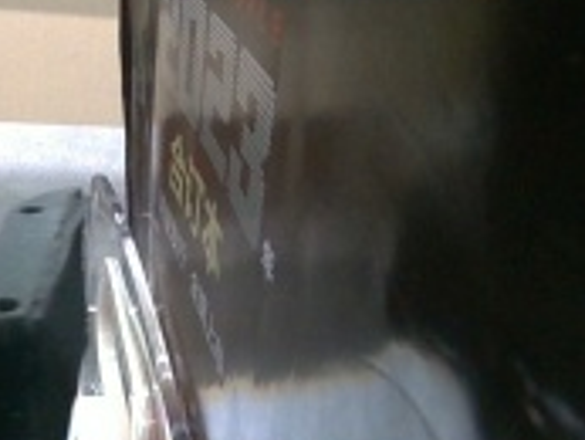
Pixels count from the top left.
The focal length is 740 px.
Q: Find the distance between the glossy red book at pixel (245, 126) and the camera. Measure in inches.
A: around 4.6 inches
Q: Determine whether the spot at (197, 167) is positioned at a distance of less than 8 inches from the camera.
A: yes
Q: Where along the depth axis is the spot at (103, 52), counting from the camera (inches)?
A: around 55.2 inches
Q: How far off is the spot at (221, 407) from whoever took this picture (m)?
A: around 0.132 metres
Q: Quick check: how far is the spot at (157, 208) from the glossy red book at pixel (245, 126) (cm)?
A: around 5.8 centimetres
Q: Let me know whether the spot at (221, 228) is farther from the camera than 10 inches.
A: no
